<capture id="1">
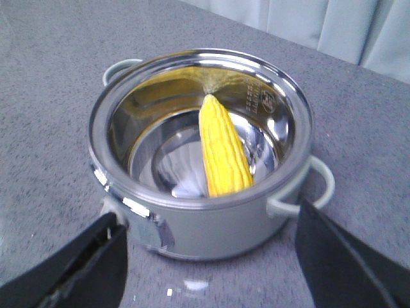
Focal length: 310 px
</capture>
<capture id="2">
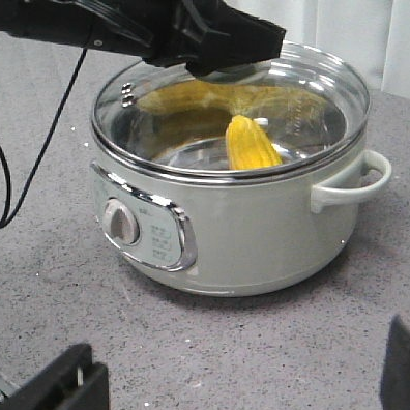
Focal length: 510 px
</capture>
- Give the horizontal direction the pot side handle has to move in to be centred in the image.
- Left.
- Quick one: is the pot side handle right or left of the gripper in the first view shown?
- Right.
